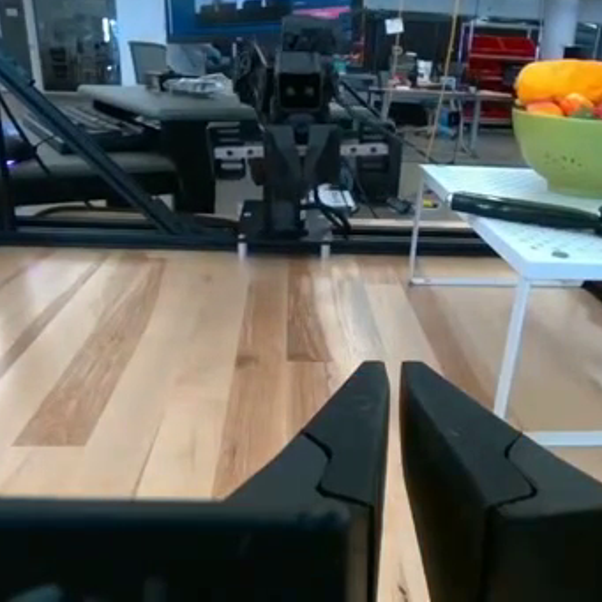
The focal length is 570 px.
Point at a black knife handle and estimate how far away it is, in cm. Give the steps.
Pixel: (498, 207)
Endpoints: (450, 201), (599, 222)
Size in pixels = √((599 - 450)² + (222 - 201)²) = 150 px
Real size ≈ 11.1 cm
Depth = focal length · real size / size in pixels = 570 · 11.1 / 150 = 42.2 cm
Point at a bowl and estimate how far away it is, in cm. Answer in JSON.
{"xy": [592, 154], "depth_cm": 47.2}
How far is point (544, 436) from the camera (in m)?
0.404
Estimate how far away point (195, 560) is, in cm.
3.5
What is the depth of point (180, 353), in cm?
49.0
